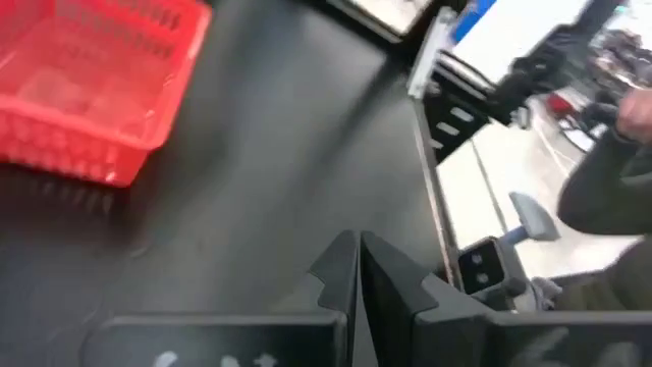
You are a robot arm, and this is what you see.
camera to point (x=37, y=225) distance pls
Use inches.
6.4
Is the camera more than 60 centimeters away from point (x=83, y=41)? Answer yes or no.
no
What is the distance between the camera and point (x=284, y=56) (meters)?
0.381
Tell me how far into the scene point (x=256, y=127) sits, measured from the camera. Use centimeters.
28.7
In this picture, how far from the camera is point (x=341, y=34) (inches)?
19.9
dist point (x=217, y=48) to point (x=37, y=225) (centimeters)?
22.7
